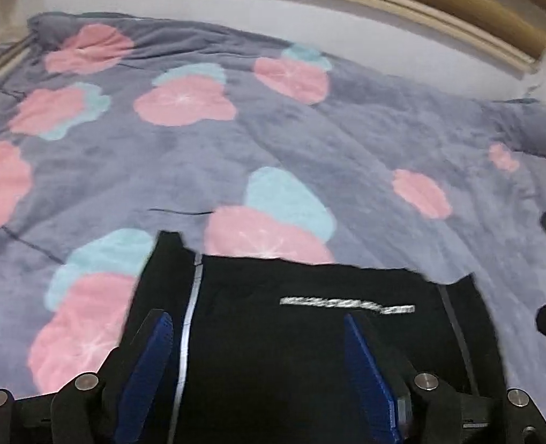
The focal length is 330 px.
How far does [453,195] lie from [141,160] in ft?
2.223

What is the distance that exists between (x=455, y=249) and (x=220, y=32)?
85.0 cm

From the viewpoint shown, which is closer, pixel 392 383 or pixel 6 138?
pixel 392 383

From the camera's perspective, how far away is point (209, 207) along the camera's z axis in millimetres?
548

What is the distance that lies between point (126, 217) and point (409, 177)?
1.923 feet

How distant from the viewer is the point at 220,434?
0.303m

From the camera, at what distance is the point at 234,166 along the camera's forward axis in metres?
0.612

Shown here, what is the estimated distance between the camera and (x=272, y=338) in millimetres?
398

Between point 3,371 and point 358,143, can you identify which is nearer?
point 3,371

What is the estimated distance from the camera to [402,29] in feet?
2.730

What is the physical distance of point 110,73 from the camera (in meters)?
0.750

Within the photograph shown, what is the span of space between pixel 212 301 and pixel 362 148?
1.599ft

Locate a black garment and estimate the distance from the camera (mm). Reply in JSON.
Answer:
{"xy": [293, 371], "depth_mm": 374}

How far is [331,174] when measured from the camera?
25.55 inches

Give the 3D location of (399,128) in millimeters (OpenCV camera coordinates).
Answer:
(329, -240, 789)

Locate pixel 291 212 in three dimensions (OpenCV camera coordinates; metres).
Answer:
(0.033, -0.016, 0.576)

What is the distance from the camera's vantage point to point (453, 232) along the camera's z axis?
616 mm
